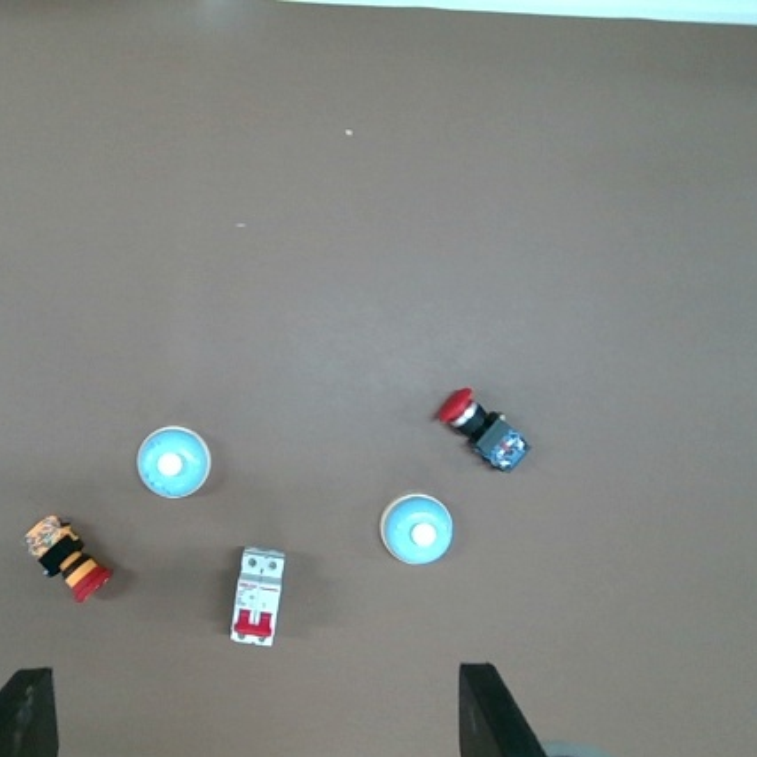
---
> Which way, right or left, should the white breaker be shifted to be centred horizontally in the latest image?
right
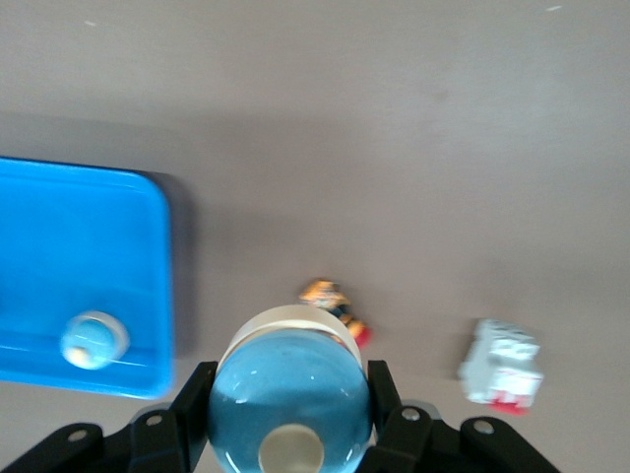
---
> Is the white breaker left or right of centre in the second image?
right
